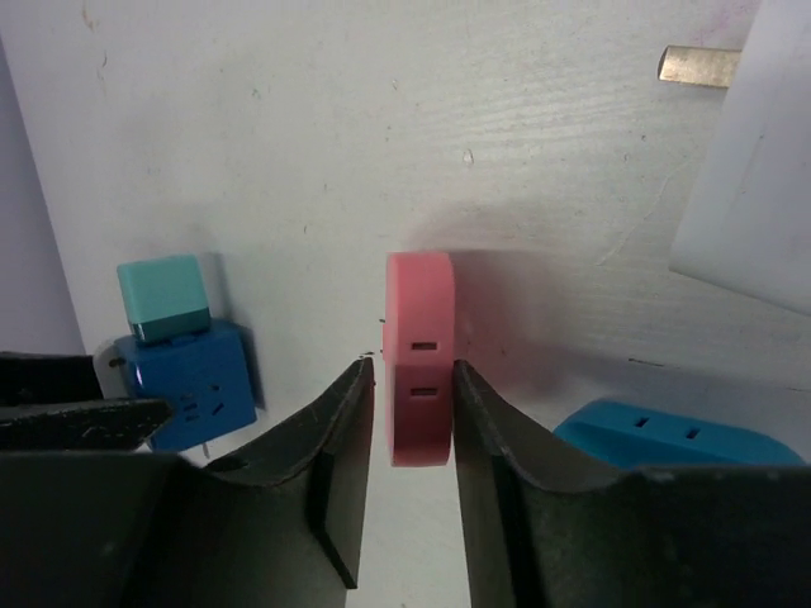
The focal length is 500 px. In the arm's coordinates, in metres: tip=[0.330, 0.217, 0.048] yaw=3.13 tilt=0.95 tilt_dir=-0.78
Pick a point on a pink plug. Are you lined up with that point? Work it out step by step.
Pink plug: pixel (418, 361)
Where the gripper would land if it went straight down: (410, 371)
Gap right in the image ≈ 0.007 m
Gap up in the image ≈ 0.006 m
Image right, in the arm's axes = (cos(yaw), sin(yaw)) = (cos(3.13), sin(3.13)) = (-1.000, 0.012)
Image up, in the arm's axes = (-sin(yaw), cos(yaw)) = (-0.012, -1.000)
Move = gap right × image right + gap up × image up = 0.007 × (-1.000, 0.012) + 0.006 × (-0.012, -1.000) = (-0.007, -0.006) m
Target = tip + move = (0.330, 0.217) + (-0.007, -0.006) = (0.323, 0.211) m
Length of the move = √((-0.007)² + (-0.006)²) = 0.009 m
Lined up (within 0.02 m)? 0.009 < 0.02, so yes
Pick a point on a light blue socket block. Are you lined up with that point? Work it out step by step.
Light blue socket block: pixel (672, 437)
Where the gripper would land if it went straight down: (410, 371)
Gap right in the image ≈ 0.065 m
Gap up in the image ≈ -0.007 m
Image right, in the arm's axes = (cos(yaw), sin(yaw)) = (cos(3.13), sin(3.13)) = (-1.000, 0.012)
Image up, in the arm's axes = (-sin(yaw), cos(yaw)) = (-0.012, -1.000)
Move = gap right × image right + gap up × image up = 0.065 × (-1.000, 0.012) + (-0.007) × (-0.012, -1.000) = (-0.065, 0.008) m
Target = tip + move = (0.330, 0.217) + (-0.065, 0.008) = (0.265, 0.225) m
Length of the move = √((-0.065)² + 0.008²) = 0.065 m
Lined up (within 0.02 m)? 0.065 ≥ 0.02, so no
